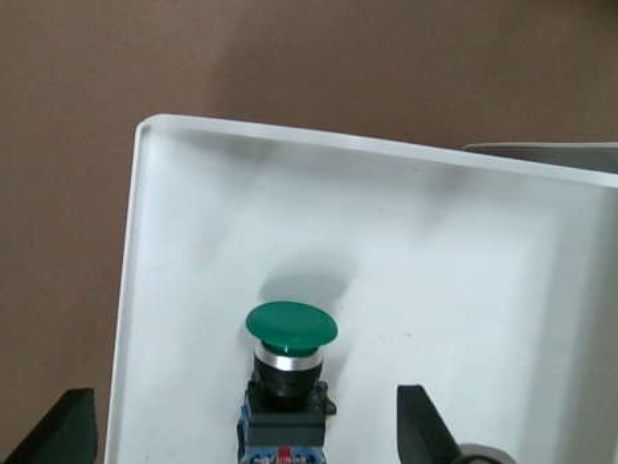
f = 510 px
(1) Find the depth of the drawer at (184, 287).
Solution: 22.2 cm.
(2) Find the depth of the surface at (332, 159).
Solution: 22.5 cm.
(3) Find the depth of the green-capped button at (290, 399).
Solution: 21.5 cm.
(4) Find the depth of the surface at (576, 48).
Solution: 32.4 cm.
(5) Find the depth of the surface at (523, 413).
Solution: 26.8 cm.
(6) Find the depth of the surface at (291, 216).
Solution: 22.6 cm.
